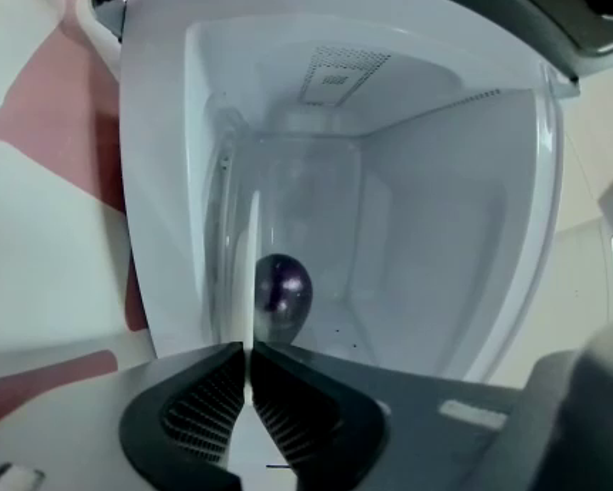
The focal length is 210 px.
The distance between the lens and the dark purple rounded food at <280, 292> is 12.1 cm.
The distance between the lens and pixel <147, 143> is 6.0 cm.
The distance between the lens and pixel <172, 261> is 7.7 cm.
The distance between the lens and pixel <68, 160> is 4.6 cm.
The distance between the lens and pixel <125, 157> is 6.0 cm.
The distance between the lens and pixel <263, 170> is 30.6 cm.
